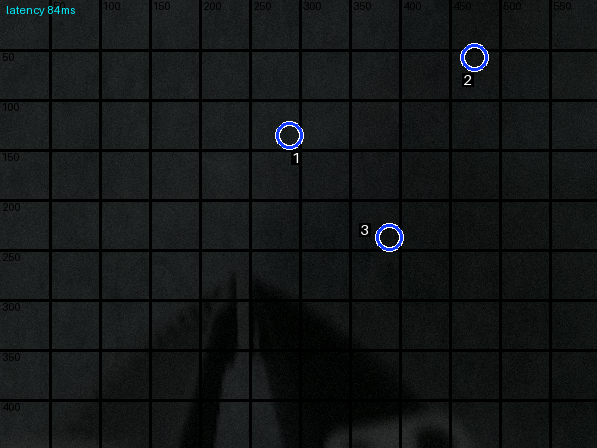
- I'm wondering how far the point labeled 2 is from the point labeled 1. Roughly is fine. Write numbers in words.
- six centimetres
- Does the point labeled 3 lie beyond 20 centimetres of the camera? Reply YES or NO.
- NO
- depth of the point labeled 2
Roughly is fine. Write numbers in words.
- fourteen centimetres
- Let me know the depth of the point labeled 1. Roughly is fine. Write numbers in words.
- fifteen centimetres
